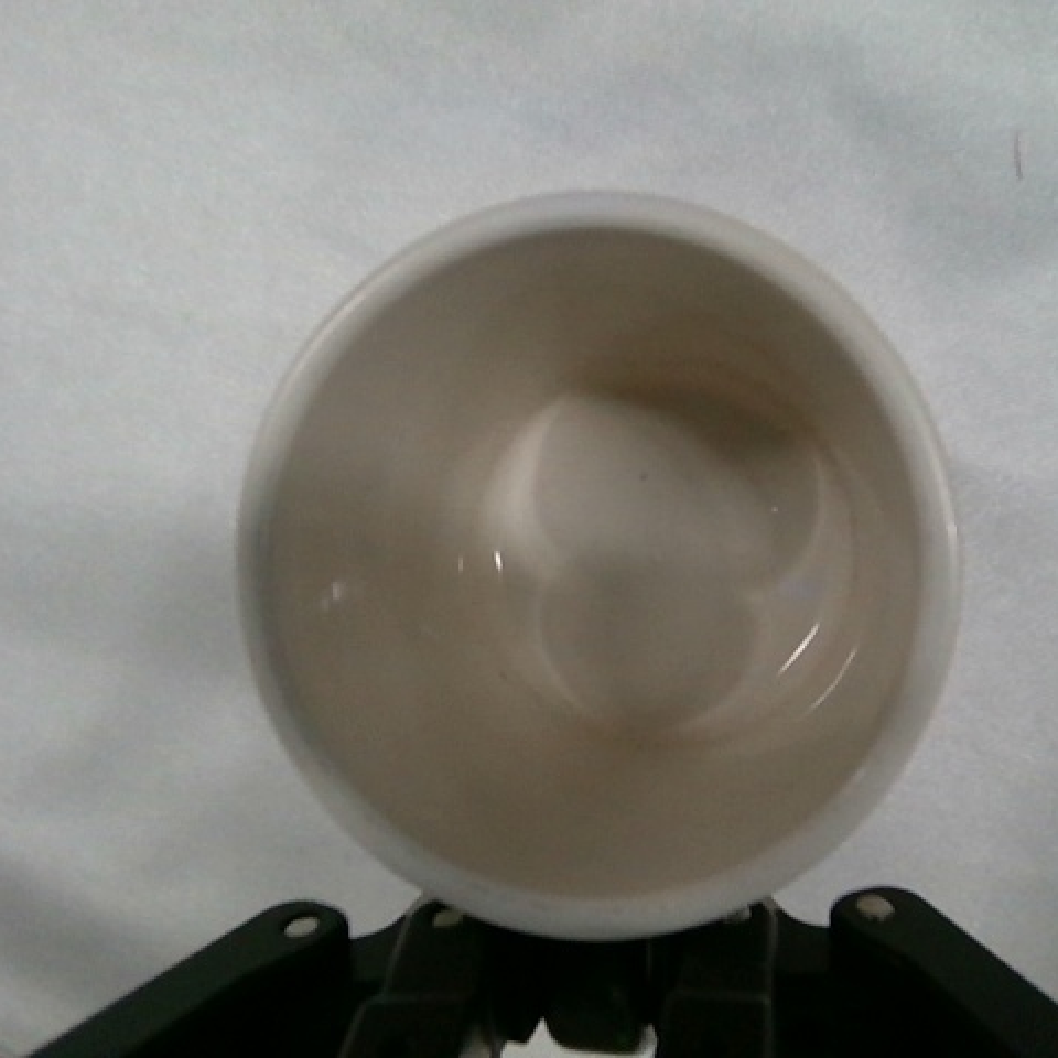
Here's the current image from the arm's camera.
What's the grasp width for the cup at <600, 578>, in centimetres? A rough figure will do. 10 centimetres
